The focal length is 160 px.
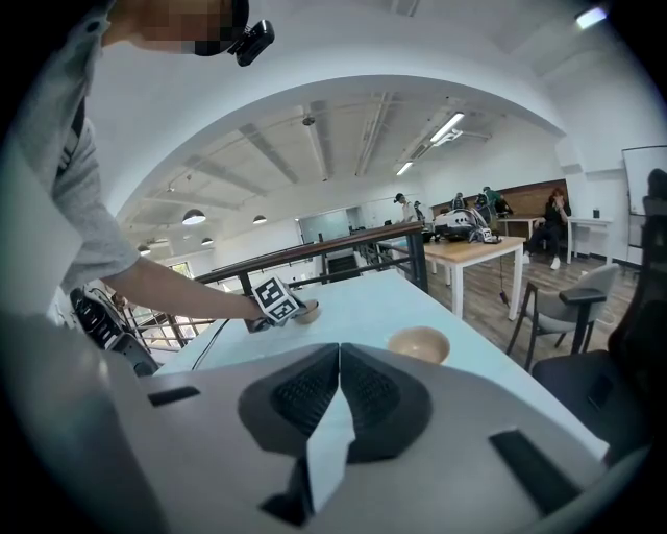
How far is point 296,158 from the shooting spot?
4.172 metres

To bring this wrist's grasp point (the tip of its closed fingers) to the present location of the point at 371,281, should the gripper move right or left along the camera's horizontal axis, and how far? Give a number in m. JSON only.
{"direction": "right", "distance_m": 0.171}

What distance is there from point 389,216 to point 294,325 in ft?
19.755

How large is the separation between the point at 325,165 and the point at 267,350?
19.028 ft

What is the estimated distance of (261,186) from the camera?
515.1 centimetres

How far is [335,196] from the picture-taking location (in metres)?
5.615

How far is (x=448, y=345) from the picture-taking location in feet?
0.775

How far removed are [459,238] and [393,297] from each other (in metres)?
1.186

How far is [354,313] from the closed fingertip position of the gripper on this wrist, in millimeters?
446

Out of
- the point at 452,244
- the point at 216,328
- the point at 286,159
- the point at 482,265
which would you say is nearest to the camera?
the point at 216,328

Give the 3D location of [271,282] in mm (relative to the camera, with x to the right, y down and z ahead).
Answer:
(-159, 36, 347)

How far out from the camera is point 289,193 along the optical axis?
5.502 metres

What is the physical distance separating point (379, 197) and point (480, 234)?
5190mm

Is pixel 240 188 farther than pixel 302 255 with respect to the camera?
Yes

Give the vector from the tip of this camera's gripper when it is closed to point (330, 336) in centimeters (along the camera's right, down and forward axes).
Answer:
(-2.1, 15.0, 33.1)

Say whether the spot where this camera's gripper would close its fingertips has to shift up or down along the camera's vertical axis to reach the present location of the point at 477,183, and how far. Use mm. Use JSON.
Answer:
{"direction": "up", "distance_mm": 2375}

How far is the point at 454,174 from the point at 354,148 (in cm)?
326.1

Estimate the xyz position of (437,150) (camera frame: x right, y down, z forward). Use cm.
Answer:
(317.4, -380.8, 402.2)

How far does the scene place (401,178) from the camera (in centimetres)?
550.4

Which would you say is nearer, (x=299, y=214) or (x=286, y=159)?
(x=286, y=159)

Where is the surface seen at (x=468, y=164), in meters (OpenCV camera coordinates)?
(3.675, -2.943, 3.319)

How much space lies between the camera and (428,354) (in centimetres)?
27.1

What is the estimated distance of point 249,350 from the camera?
1.394ft

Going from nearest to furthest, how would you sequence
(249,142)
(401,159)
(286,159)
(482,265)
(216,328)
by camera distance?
(216,328) → (482,265) → (249,142) → (286,159) → (401,159)

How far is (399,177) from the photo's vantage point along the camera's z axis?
5.494 metres

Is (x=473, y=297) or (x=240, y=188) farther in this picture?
(x=240, y=188)

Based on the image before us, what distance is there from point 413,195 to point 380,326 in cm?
654.9
